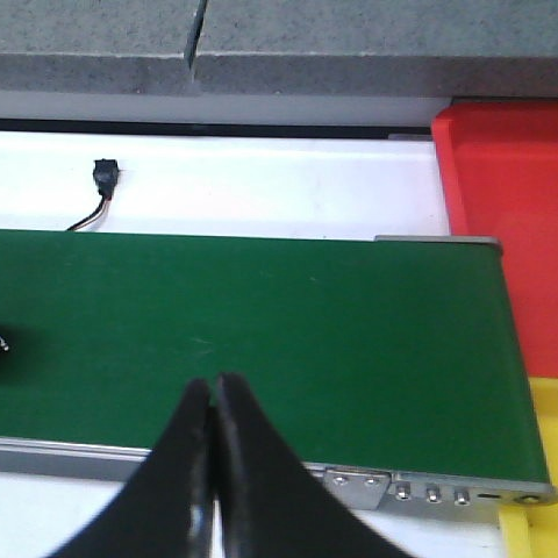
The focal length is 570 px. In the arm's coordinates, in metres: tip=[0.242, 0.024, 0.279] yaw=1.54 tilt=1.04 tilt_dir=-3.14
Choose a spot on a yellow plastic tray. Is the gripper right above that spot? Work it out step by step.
Yellow plastic tray: at (546, 531)
Where the gripper would land: below the image
Gap right in the image ≈ 0.172 m
Gap up in the image ≈ 0.041 m
Image right, in the arm's axes = (cos(yaw), sin(yaw)) = (cos(1.54), sin(1.54)) = (0.031, 1.000)
Image up, in the arm's axes = (-sin(yaw), cos(yaw)) = (-1.000, 0.031)
Move = gap right × image right + gap up × image up = 0.172 × (0.031, 1.000) + 0.041 × (-1.000, 0.031) = (-0.036, 0.173) m
New position = tip + move = (0.242, 0.024) + (-0.036, 0.173) = (0.206, 0.197) m
Length of the move = √((-0.036)² + 0.173²) = 0.177 m
Lined up (within 0.02 m)? 0.177 ≥ 0.02, so no
